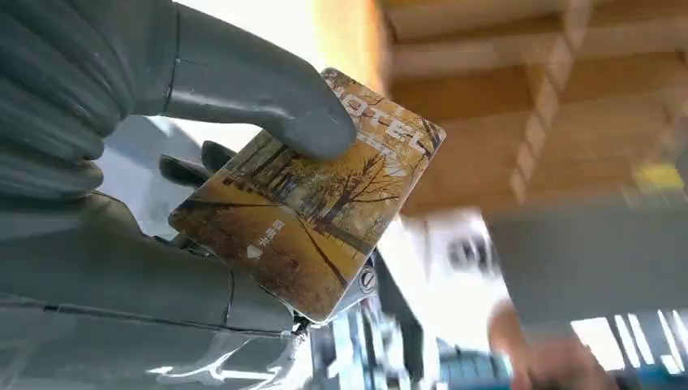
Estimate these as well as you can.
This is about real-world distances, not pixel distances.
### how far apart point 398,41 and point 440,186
13.1 cm.

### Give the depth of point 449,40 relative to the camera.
19.3 cm.

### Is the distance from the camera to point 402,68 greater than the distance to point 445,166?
No.

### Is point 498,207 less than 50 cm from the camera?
Yes.

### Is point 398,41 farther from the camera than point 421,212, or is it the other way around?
Point 421,212.

